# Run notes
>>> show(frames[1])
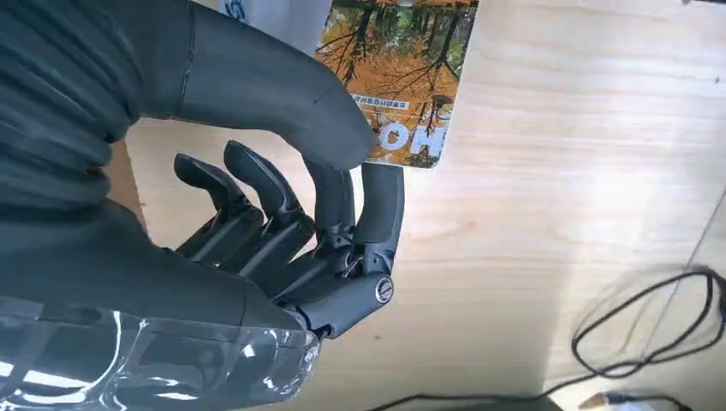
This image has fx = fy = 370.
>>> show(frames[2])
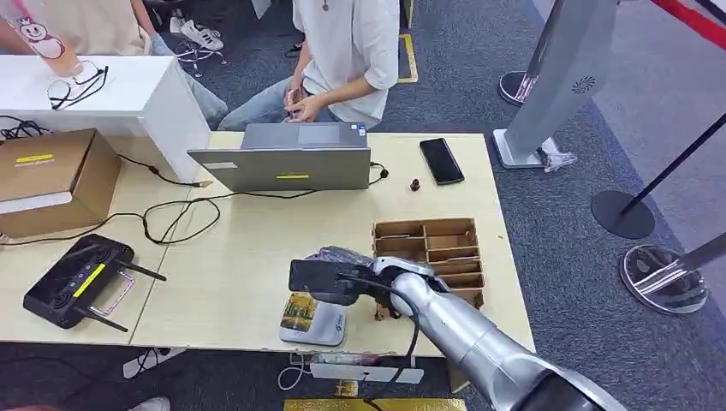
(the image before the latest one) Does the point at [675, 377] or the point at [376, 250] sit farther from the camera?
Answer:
The point at [675, 377].
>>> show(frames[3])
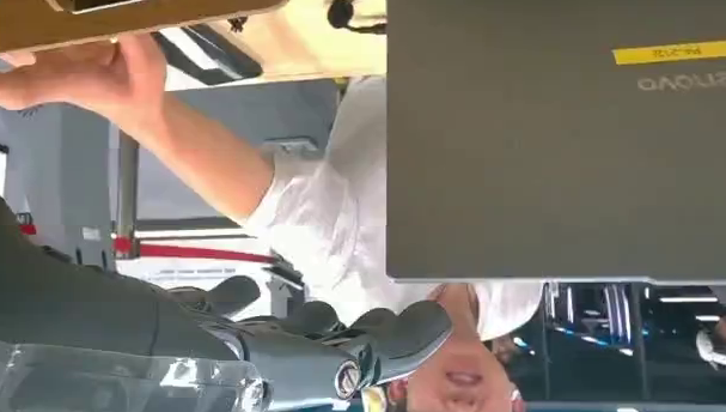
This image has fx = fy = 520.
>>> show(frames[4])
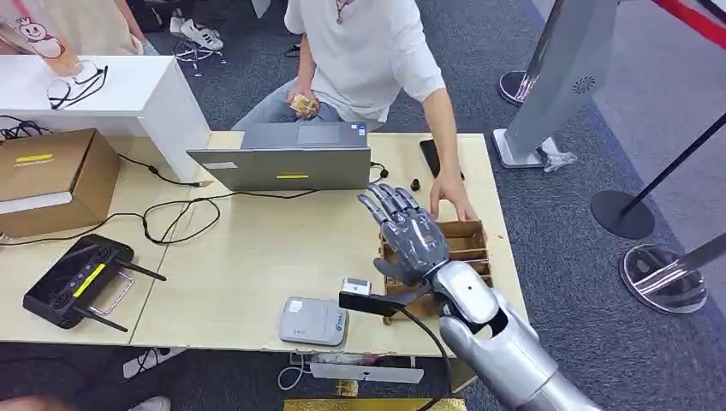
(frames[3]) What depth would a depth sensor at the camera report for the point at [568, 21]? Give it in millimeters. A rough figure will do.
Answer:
369 millimeters.
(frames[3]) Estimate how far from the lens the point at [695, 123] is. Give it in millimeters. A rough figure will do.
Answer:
318 millimeters.
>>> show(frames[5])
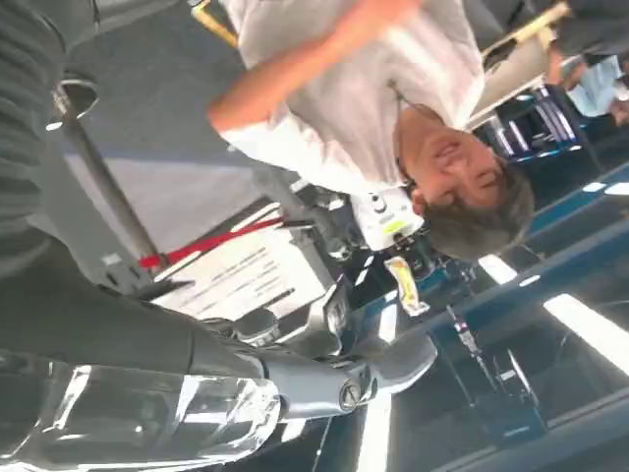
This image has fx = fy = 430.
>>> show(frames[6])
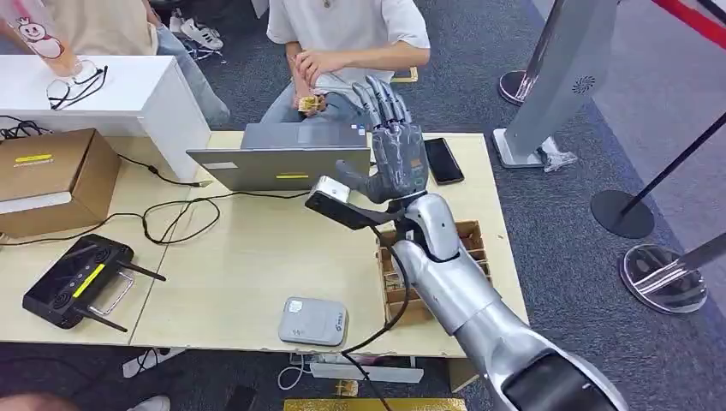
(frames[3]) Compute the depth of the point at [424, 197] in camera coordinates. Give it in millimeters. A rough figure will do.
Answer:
306 millimeters.
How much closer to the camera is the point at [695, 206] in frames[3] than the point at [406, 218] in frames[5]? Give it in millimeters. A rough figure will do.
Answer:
1736 millimeters.
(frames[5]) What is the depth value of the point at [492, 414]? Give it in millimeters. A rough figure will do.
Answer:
1912 millimeters.
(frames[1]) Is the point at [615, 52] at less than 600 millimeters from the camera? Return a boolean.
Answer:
True
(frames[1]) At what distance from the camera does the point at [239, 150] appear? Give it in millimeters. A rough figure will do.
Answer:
137 millimeters.
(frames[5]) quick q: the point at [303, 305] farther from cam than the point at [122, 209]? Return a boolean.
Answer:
True
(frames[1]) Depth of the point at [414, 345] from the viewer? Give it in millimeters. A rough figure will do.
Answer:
360 millimeters.
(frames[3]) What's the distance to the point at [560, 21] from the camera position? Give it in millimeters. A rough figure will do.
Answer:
370 millimeters.
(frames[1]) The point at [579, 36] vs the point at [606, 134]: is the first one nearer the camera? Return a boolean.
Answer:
True
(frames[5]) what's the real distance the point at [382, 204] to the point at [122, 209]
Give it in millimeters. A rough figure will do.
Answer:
1159 millimeters.
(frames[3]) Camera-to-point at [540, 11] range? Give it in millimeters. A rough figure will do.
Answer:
377 millimeters.
